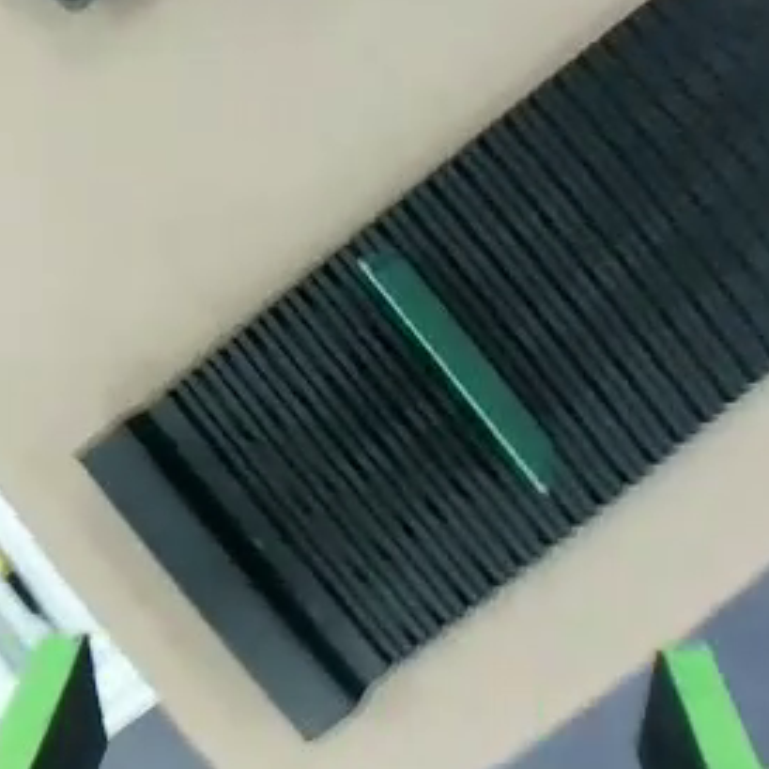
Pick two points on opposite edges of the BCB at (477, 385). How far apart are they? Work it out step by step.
True span ≈ 13.4 cm
Edges: (370, 251), (553, 480)
Apparent span = √((553 - 370)² + (480 - 251)²) = 293 px
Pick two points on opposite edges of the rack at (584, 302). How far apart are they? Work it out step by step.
True span ≈ 17.5 cm
Edges: (454, 158), (683, 444)
Apparent span = √((683 - 454)² + (444 - 158)²) = 366 px
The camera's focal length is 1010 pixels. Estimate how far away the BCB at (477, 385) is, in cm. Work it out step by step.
Distance from the camera = focal length · true span / apparent span = 1010 · 13.4 / 293 = 46.2 cm
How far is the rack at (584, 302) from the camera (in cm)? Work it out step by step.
Distance from the camera = focal length · true span / apparent span = 1010 · 17.5 / 366 = 48.3 cm
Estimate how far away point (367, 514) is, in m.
0.476
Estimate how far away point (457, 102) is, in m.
0.487
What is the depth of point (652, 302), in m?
0.465
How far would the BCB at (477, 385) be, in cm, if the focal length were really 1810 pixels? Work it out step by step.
Distance from the camera = focal length · true span / apparent span = 1810 · 13.4 / 293 = 82.8 cm
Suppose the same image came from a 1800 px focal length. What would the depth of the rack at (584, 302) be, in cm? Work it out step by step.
Distance from the camera = focal length · true span / apparent span = 1800 · 17.5 / 366 = 86.1 cm
